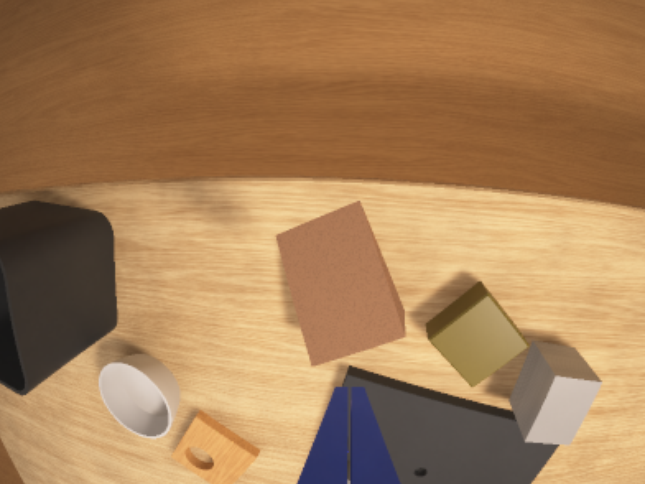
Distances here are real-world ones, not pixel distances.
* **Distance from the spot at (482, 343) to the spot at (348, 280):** 3.7 inches
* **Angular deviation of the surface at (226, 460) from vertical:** 90 deg
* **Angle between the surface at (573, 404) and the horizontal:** 0 deg
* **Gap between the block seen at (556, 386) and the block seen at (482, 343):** 0.6 inches
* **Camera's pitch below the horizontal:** 73 deg
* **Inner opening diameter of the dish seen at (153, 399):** 2.8 inches
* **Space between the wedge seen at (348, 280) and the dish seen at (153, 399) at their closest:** 5.3 inches
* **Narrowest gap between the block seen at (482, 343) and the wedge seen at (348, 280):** 0.7 inches
